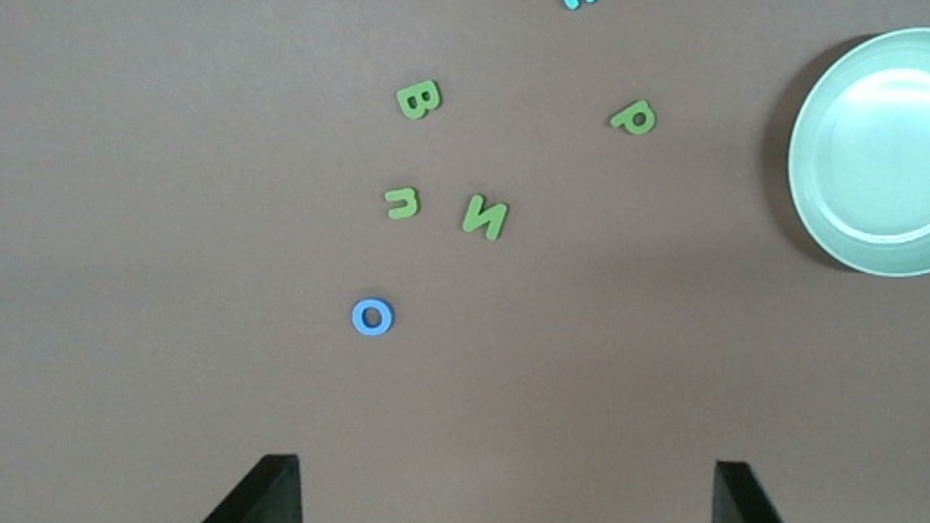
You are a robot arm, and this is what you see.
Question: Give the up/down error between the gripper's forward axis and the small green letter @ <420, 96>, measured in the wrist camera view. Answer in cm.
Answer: Up: 13.3cm.

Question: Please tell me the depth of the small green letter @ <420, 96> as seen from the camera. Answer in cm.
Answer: 55.2cm.

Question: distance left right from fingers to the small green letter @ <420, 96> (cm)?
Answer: Left: 9.4cm.

